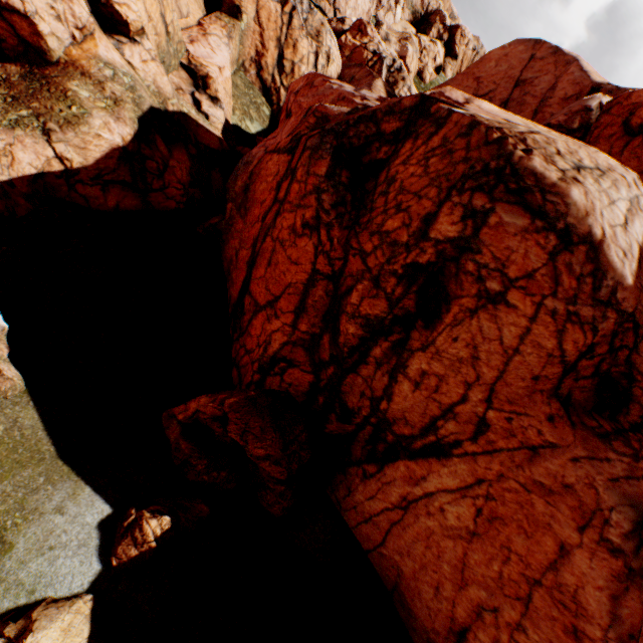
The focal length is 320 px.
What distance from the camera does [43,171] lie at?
12.8 meters

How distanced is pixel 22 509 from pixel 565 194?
14.8 m

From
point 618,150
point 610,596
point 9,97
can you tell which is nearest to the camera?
point 610,596

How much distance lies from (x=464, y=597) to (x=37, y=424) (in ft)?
41.1

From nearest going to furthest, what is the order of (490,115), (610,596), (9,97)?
1. (610,596)
2. (490,115)
3. (9,97)

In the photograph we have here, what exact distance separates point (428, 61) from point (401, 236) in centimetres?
5998

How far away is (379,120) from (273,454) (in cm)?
1116

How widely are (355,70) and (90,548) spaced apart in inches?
1573

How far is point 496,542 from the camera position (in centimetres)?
869

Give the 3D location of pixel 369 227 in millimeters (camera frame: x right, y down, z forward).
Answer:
(1436, -2826, 9672)

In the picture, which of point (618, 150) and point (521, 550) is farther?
point (618, 150)

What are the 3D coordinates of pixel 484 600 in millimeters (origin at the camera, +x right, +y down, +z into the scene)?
(4384, 7486, 8633)

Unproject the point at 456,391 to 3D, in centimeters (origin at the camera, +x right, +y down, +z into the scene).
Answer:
(384, 199, 914)

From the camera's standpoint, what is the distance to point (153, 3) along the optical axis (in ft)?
53.1

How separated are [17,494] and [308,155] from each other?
39.9 feet

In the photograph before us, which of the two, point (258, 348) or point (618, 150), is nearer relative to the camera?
point (258, 348)

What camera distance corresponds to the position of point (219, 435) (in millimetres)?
10141

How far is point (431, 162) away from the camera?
29.5ft

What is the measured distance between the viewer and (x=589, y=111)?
18359mm

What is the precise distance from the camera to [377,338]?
9.48 meters

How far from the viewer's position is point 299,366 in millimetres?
10742

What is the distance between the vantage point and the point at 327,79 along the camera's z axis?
47.6 ft
